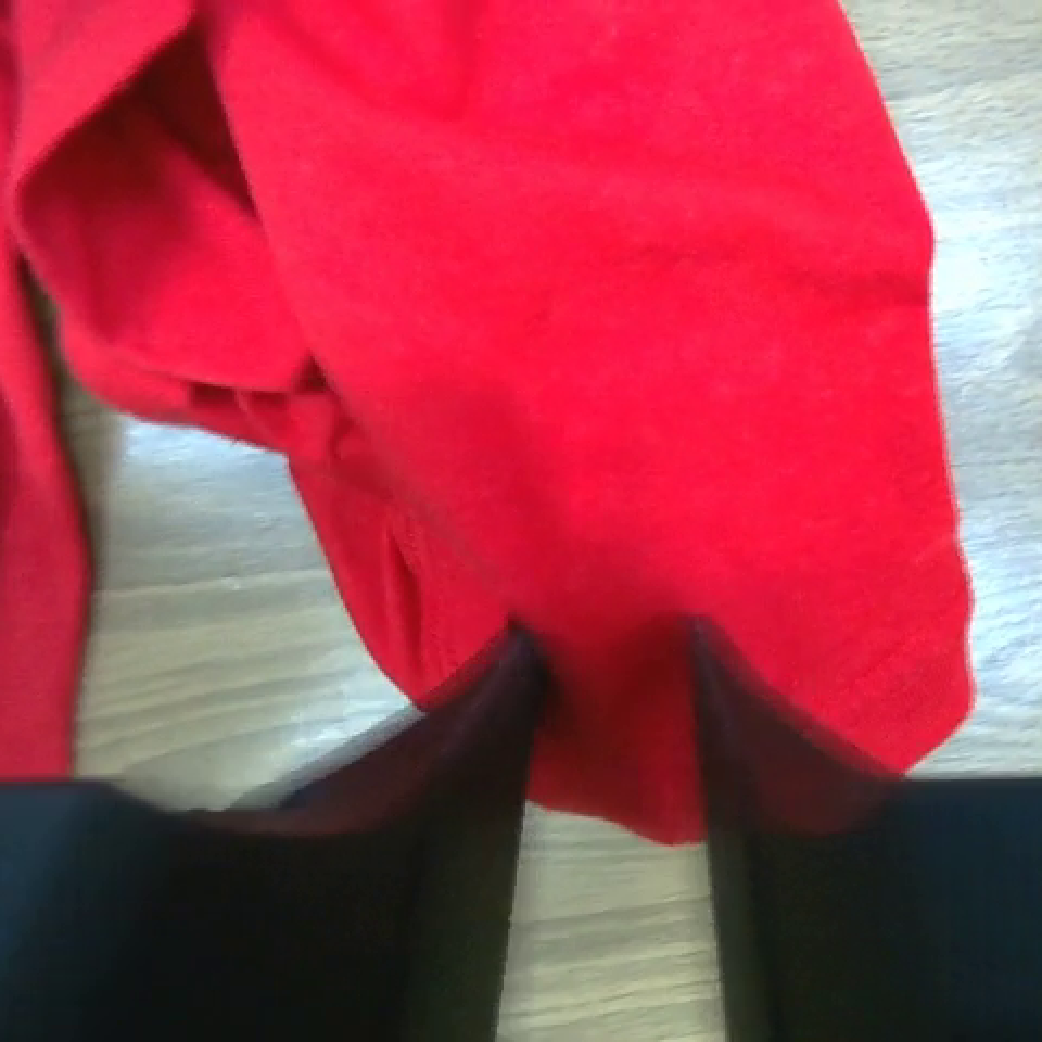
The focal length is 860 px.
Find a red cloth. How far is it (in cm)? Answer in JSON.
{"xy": [558, 281], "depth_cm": 14.6}
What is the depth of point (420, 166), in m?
0.133
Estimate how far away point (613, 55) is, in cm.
14.5
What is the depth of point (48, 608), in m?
0.173
